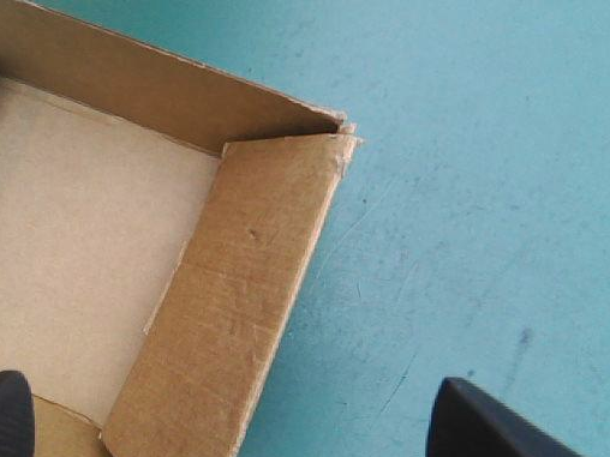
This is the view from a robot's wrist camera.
What's the sideways correction so the jaws line up with the box at pixel <111, 246>, in cm? Tell me briefly. 7.2cm to the left or so.
How far past the fingertips, in the pointing direction, is the box at pixel <111, 246>, in cm? Tell me briefly. Approximately 24.0cm.
